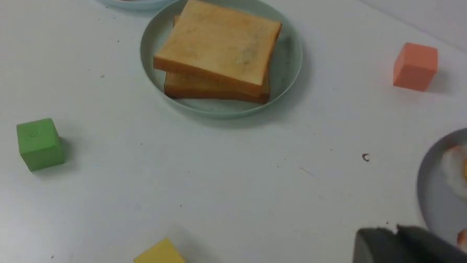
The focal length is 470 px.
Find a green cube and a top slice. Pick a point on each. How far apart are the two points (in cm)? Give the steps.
Green cube: pixel (40, 147), depth ≈ 45.6 cm
Top slice: pixel (221, 41), depth ≈ 51.4 cm
Difference across the image ≈ 21.0 cm
Depth difference = 51.4 - 45.6 = 5.8 cm
Total distance = √(difference across the image² + depth difference²) = √(21.0² + 5.8²) = 21.8 cm
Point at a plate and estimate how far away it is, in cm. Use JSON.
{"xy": [214, 108], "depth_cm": 52.2}
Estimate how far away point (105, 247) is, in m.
0.440
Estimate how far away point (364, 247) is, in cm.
9.9
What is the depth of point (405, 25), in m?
0.598
